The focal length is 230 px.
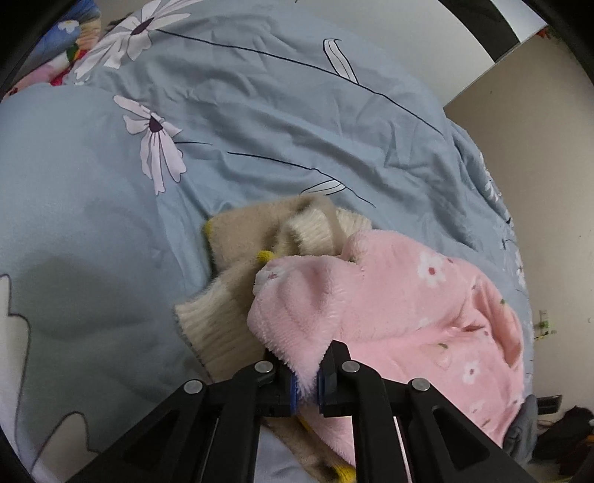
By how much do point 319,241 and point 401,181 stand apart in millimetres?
218

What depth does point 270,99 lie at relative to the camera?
0.221 meters

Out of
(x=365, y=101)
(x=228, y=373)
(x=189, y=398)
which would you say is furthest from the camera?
(x=365, y=101)

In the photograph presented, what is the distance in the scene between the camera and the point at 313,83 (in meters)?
0.222

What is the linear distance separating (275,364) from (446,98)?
1.492 metres

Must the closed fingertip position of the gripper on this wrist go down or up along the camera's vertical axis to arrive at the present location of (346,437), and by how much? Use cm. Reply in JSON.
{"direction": "down", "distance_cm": 4.6}

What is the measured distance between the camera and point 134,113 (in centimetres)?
13.8

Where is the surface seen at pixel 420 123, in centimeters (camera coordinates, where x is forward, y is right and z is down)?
(27.2, 18.8, -21.3)

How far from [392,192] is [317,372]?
32.2 centimetres

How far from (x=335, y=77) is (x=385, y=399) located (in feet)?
1.066

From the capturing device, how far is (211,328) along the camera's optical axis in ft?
0.505

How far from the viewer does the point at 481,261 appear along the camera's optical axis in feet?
1.264

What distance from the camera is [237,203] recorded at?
0.781 feet

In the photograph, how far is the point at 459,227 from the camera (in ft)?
1.243

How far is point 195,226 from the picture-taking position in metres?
0.199

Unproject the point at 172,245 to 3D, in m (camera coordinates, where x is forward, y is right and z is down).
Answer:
(0.173, -0.106, -0.013)

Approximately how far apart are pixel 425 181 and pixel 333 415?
0.380 metres

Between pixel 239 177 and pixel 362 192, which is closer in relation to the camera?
pixel 239 177

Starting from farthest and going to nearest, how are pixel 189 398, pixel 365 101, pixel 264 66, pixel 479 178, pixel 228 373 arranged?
pixel 479 178 → pixel 365 101 → pixel 264 66 → pixel 228 373 → pixel 189 398

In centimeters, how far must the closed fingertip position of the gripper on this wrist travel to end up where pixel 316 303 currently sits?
4.0

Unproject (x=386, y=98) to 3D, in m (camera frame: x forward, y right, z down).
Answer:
(0.249, 0.126, -0.231)

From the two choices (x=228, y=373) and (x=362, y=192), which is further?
(x=362, y=192)

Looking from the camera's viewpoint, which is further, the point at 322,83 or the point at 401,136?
the point at 401,136

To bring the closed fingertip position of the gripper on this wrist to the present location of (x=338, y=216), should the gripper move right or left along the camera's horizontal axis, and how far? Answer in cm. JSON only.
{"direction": "right", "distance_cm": 4.6}

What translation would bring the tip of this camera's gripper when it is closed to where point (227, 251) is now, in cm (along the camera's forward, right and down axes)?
(6.1, -6.1, -4.3)

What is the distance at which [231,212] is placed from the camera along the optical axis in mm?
205

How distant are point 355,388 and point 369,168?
0.979 feet
